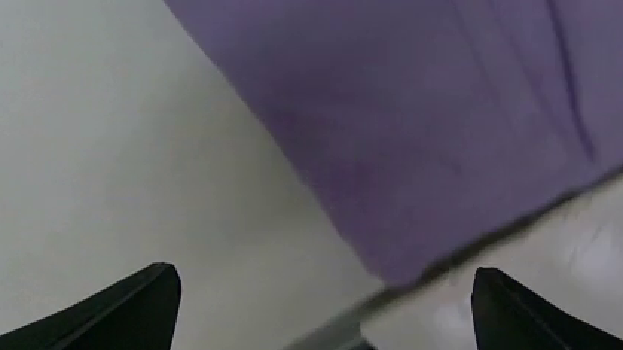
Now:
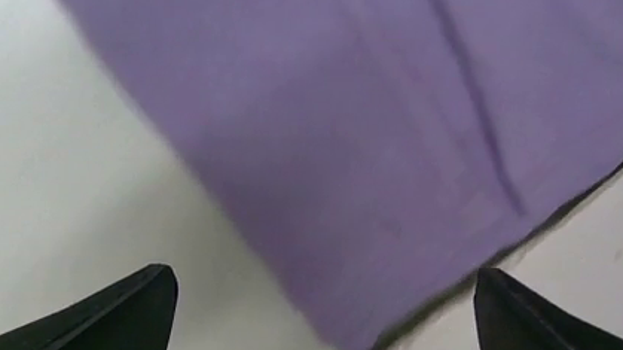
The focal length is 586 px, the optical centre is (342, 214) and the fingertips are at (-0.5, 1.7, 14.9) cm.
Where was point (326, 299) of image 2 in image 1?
[374, 231]
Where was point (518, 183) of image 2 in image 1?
[591, 128]
